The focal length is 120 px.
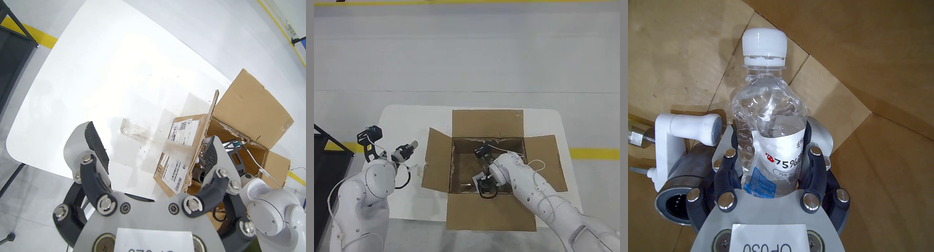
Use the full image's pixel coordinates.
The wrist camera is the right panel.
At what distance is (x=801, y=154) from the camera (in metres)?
0.088

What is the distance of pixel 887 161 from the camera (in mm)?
110

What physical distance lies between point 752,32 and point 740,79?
0.147 ft

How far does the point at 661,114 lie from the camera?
0.101 metres

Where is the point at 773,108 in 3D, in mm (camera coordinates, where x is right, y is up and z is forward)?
(-1, 11, 81)

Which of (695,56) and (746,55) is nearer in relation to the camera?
(746,55)

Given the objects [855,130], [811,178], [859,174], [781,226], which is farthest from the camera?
[855,130]

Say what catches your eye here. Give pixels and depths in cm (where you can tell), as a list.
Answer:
- white handle (690,126): 9.7 cm
- box (879,71): 6.8 cm
- clear plastic bottle (769,119)

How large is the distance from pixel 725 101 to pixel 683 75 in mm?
41

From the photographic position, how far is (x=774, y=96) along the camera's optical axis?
0.080 m

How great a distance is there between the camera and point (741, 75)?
0.350 feet

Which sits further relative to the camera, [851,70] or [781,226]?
[851,70]

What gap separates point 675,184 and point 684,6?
0.447 ft

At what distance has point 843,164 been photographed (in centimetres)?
15.0

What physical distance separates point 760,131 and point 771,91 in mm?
29

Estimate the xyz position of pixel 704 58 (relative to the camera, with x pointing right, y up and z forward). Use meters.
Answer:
(-0.060, 0.056, 0.097)

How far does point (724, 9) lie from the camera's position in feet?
0.273

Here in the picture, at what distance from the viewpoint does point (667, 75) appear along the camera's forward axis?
0.324 ft
